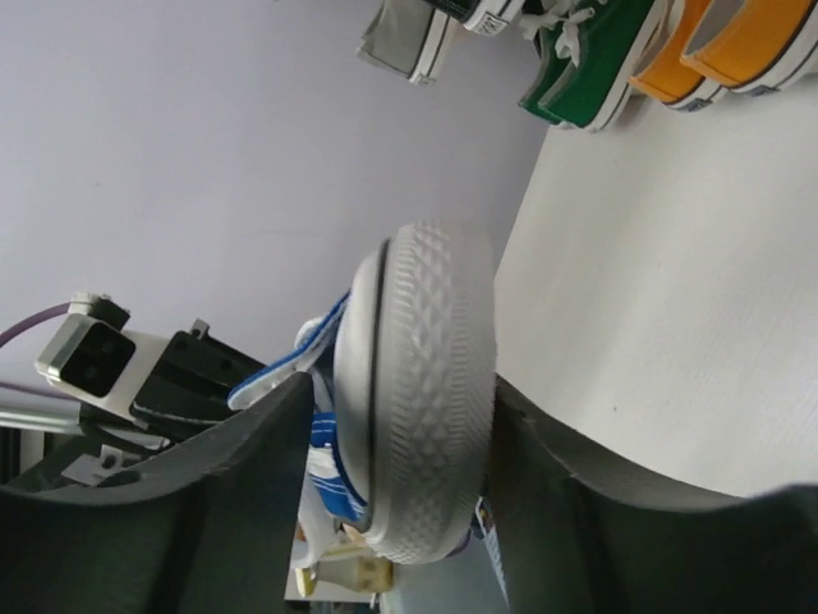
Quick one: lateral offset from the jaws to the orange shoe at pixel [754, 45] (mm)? 238 mm right
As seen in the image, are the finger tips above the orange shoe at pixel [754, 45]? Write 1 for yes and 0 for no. 0
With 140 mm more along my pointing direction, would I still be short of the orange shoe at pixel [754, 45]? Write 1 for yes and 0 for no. 1
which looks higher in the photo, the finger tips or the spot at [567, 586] the finger tips
